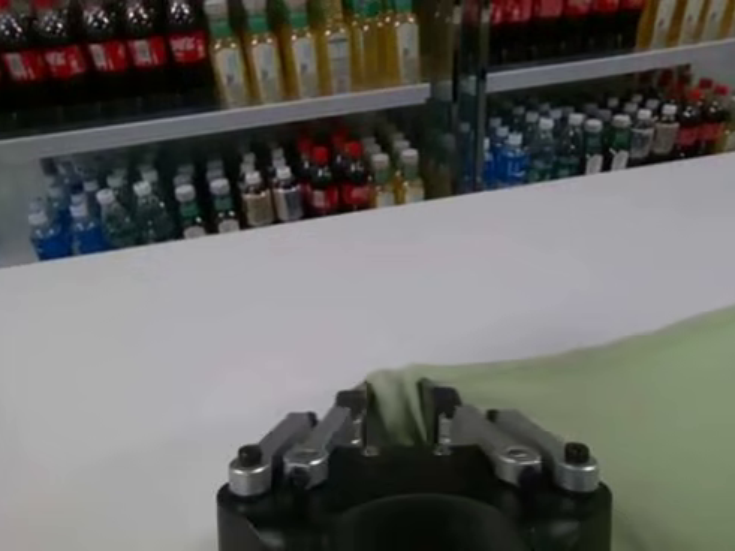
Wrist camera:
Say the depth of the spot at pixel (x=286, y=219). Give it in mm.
1134 mm

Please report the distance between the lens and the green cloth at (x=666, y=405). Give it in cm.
23.1 cm

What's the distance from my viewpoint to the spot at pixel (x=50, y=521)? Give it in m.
0.201 m

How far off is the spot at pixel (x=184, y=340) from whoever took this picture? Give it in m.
0.288 m

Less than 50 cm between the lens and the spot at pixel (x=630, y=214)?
yep

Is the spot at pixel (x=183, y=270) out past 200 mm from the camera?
yep

